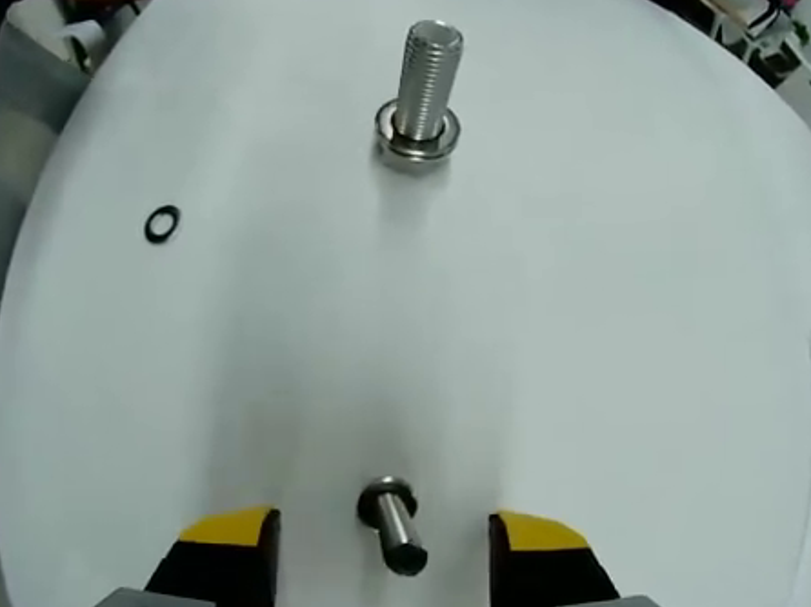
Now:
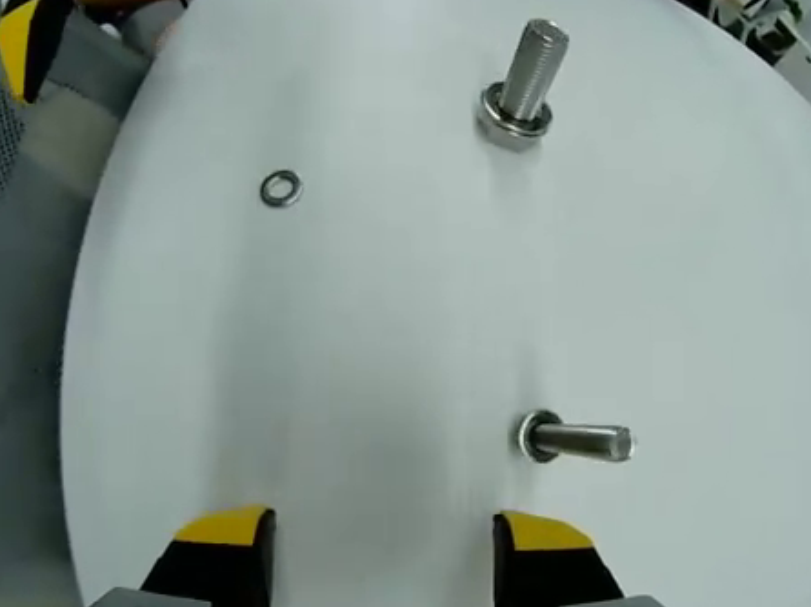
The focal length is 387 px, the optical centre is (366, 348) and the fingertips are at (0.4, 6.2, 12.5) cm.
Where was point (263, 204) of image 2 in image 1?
[147, 240]
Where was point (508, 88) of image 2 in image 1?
[401, 105]
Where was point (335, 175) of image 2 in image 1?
[215, 209]
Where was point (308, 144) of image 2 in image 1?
[195, 175]
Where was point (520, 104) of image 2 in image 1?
[418, 124]
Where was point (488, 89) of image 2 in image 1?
[382, 109]
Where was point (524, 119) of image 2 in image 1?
[425, 140]
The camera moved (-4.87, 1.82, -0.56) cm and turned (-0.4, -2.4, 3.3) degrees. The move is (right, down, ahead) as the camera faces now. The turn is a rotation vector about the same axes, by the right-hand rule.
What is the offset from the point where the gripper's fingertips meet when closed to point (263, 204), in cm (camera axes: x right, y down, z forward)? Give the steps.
In image 1: (147, 240)
Lens distortion: too large to triangulate
Estimated depth ≈ 15.8 cm
Right of the camera ≈ -4.5 cm
Down from the camera ≈ -6.4 cm
From the fingertips = (right, down, depth) − fingertips = (-4.5, -6.4, 15.8) − (0.4, 6.2, 12.5) = (-4.9, -12.6, 3.3) cm
Would closing now pinch that exact spot? no
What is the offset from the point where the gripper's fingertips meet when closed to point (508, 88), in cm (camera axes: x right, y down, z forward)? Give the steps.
In image 1: (401, 105)
Lens distortion: too large to triangulate
Estimated depth ≈ 13.4 cm
Right of the camera ≈ 6.3 cm
Down from the camera ≈ -11.5 cm
From the fingertips = (right, down, depth) − fingertips = (6.3, -11.5, 13.4) − (0.4, 6.2, 12.5) = (5.9, -17.7, 0.9) cm
Would closing now pinch that exact spot? no
